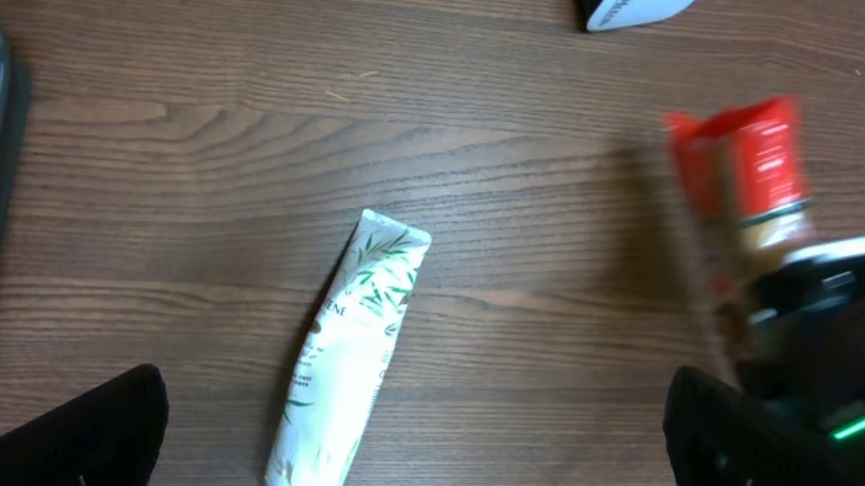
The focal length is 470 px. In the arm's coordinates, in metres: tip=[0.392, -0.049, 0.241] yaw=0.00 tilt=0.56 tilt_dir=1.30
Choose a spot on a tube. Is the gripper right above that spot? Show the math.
Tube: at (346, 352)
Going straight down, the gripper lands at: (354, 305)
Gap right in the picture ≈ -0.004 m
Gap up in the picture ≈ -0.029 m
Picture right, in the arm's axes = (cos(yaw), sin(yaw)) = (cos(0.00), sin(0.00)) = (1.000, 0.000)
Picture up, in the arm's axes = (-sin(yaw), cos(yaw)) = (0.000, 1.000)
Move = gap right · picture right + gap up · picture up = -0.004 · (1.000, 0.000) + (-0.029) · (0.000, 1.000) = (-0.004, -0.029) m
New position = tip + move = (0.392, -0.049) + (-0.004, -0.029) = (0.388, -0.078) m
Length of the move = √((-0.004)² + (-0.029)²) = 0.029 m
Lined up (within 0.02 m)? 0.029 ≥ 0.02, so no
